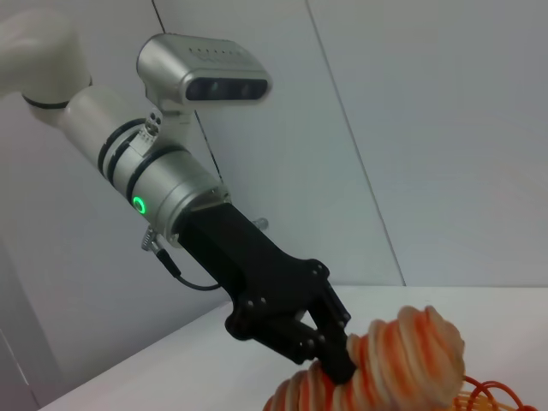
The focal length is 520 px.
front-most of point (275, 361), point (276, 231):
point (275, 361)
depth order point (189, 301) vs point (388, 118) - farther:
point (189, 301)
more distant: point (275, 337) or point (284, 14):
point (284, 14)
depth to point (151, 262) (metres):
1.007
